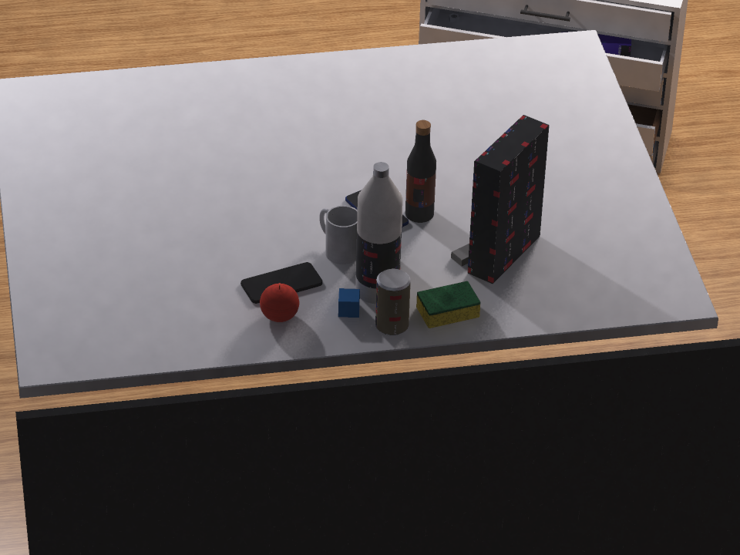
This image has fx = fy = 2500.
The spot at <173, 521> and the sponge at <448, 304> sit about 73 centimeters from each other.
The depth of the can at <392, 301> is 484 centimeters.
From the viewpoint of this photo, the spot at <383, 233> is 486 centimeters away.
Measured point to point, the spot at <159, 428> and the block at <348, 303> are 63 centimeters apart.
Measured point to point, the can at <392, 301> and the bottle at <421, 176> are 36 centimeters apart.
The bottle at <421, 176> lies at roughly 510 centimeters from the camera.
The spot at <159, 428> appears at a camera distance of 442 centimeters.
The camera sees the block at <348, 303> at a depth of 491 centimeters.
